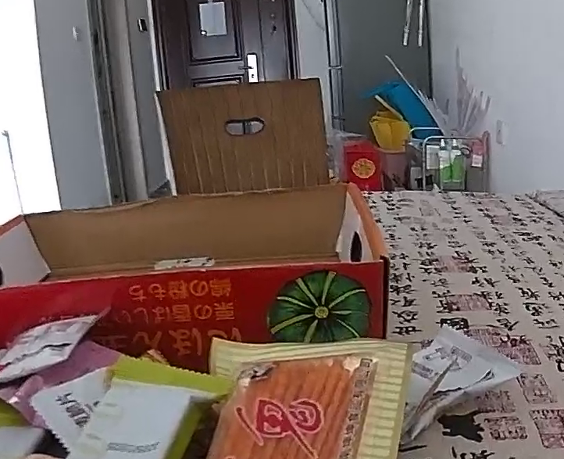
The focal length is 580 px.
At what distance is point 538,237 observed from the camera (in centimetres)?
59.6

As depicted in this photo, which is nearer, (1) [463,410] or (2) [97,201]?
(1) [463,410]

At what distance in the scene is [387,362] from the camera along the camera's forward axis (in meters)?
0.240

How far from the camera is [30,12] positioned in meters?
2.626

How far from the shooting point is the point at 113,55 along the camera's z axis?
4000mm

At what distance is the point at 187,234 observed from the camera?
0.544 meters

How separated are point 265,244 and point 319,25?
4498 millimetres

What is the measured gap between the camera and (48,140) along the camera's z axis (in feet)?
9.177

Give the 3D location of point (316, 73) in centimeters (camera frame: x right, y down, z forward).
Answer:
(29.1, -132.2, 478.5)

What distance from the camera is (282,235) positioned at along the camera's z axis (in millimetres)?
541

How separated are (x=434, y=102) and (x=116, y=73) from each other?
226.5cm

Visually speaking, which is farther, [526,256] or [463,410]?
[526,256]

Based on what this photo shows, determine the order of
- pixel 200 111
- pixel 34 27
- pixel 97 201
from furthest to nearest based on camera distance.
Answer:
pixel 97 201
pixel 34 27
pixel 200 111

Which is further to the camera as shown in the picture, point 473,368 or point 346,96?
point 346,96

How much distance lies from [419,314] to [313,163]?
1.010 metres

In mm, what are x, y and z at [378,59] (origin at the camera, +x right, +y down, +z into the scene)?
(521, -955, 3088)

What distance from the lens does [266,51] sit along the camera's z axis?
15.672 feet

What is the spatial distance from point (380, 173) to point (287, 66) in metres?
2.977

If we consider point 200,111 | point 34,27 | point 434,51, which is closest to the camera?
point 200,111

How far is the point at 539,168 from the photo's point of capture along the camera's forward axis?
1.608 m

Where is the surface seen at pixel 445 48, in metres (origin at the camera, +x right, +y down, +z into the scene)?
(0.782, -0.917, 2.684)

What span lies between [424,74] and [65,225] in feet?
9.403

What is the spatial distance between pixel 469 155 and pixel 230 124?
3.706 feet
